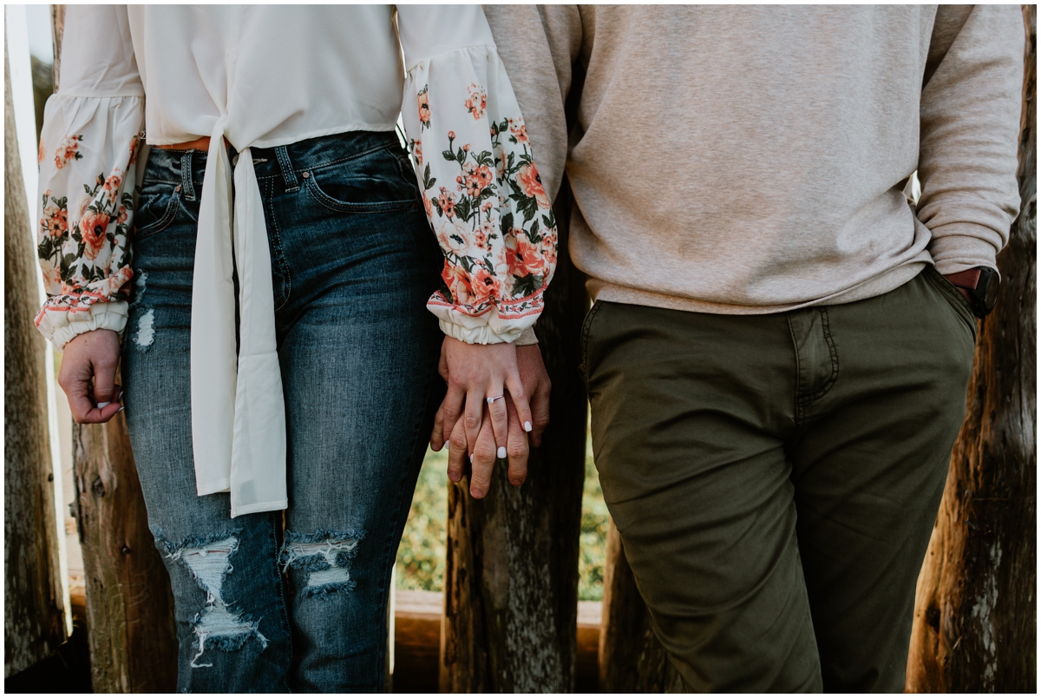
**Question:** i need the depth for the blouse waist tie at (217, 360)
A. 105.0 cm
B. 62.5 cm
**Answer:** A

**Question:** i need the depth for the denim waistband
A. 104.7 cm
B. 59.6 cm
**Answer:** A

**Question:** i need the depth for the floral sleeve at (479, 196)
A. 102.2 cm
B. 151.3 cm
C. 224.0 cm
**Answer:** A

**Question:** i need the depth for the surface at (244, 370)
A. 104.5 cm
B. 13.0 cm
C. 26.1 cm
D. 52.2 cm
**Answer:** A

